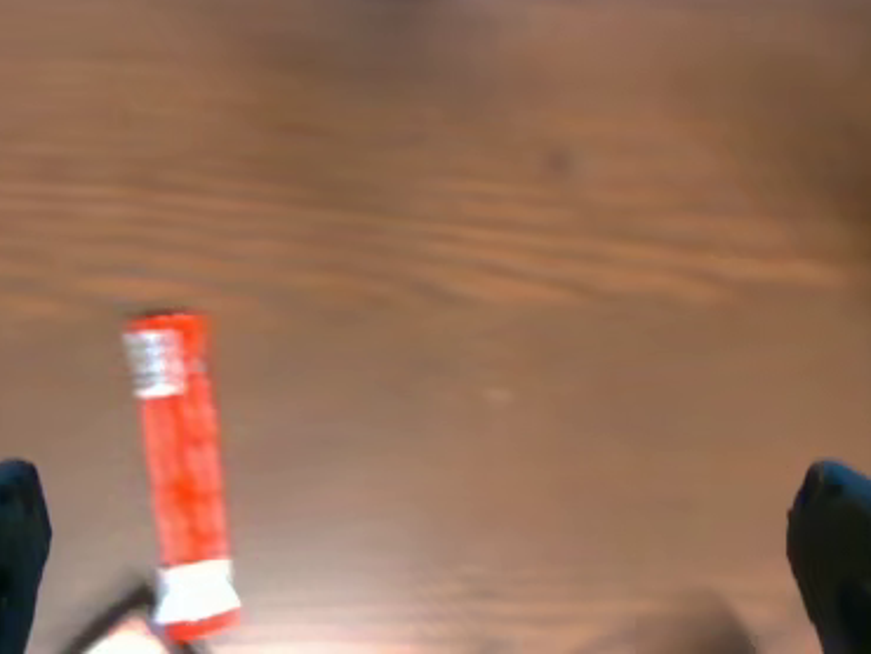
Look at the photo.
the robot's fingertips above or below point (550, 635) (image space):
above
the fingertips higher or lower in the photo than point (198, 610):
higher
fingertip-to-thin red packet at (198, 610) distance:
33.5 cm
